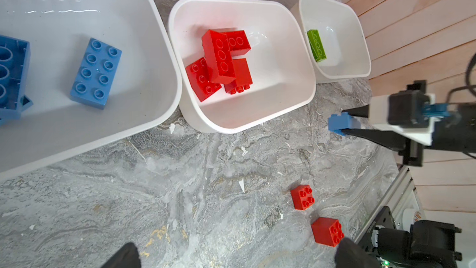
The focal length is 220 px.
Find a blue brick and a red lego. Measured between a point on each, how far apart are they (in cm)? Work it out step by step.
Blue brick: at (101, 59), depth ≈ 23.7 cm
Red lego: at (205, 89), depth ≈ 30.2 cm
Difference in the image plane ≈ 10.3 cm
Depth difference = 30.2 - 23.7 = 6.5 cm
Distance = sqrt(difference in the image plane^2 + depth difference^2) = sqrt(10.3^2 + 6.5^2) = 12.2 cm
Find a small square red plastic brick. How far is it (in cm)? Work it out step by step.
Location: (326, 227)
Edges: (314, 235), (341, 228)
Span in pixels = sqrt((341 - 314)^2 + (235 - 228)^2) = 28 px
Physical span ≈ 4.7 cm
Distance from the camera = focal length * physical span / span in pixels = 220 * 4.7 / 28 = 36.9 cm
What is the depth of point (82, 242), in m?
0.217
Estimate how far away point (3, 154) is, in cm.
19.5
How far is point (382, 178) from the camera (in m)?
0.581
